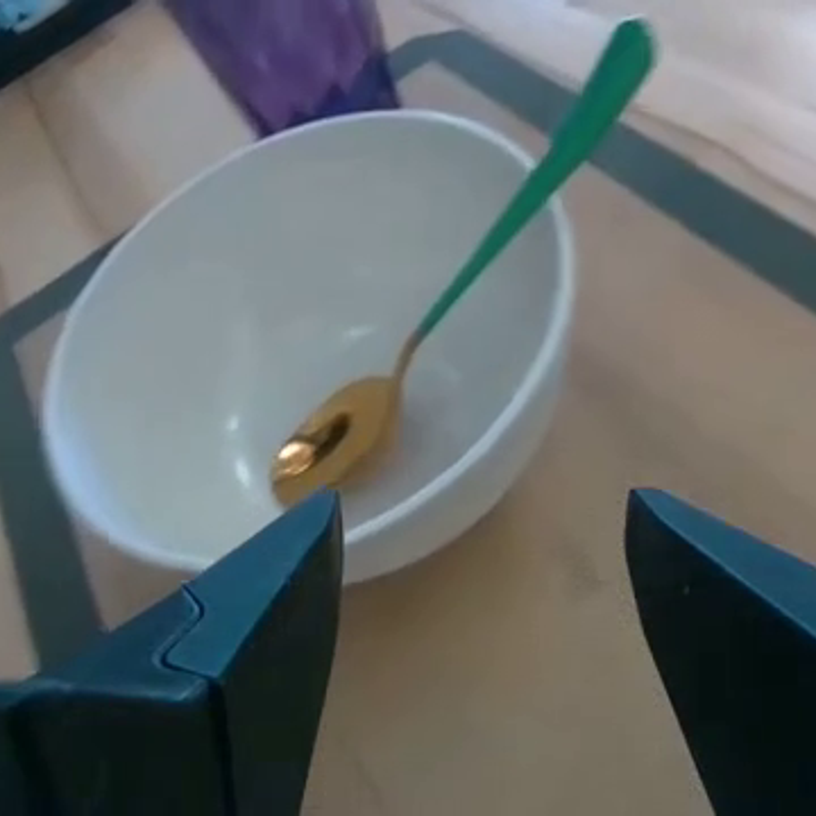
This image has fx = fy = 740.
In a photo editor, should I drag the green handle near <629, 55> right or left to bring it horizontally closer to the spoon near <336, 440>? Left
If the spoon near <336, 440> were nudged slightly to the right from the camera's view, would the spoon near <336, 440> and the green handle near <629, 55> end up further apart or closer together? Closer together
